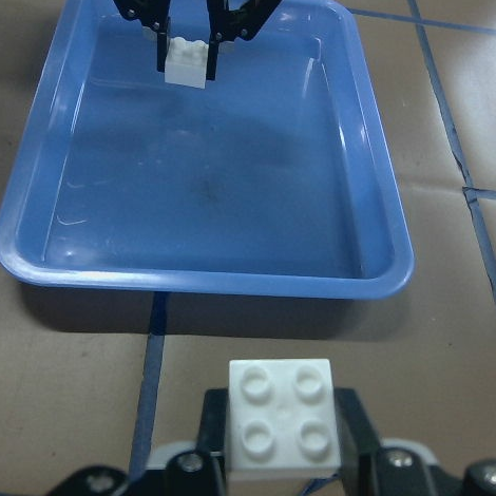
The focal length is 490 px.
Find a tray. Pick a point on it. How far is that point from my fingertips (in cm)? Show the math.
Where the fingertips would meet: pixel (280, 419), depth: about 16.0 cm
Tray: pixel (248, 184), depth: about 37.7 cm
Forward = object depth - fingertip depth = 37.7 - 16.0 = 21.7 cm
Right of the fingertips: about -0.9 cm
Down from the fingertips: about -10.3 cm
Total distance = sqrt(forward^2 + right^2 + down^2) = sqrt(21.7^2 + (-0.9)^2 + (-10.3)^2) = 24.0 cm
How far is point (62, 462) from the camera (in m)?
0.26
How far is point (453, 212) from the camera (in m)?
0.39
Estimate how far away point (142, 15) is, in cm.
34.8
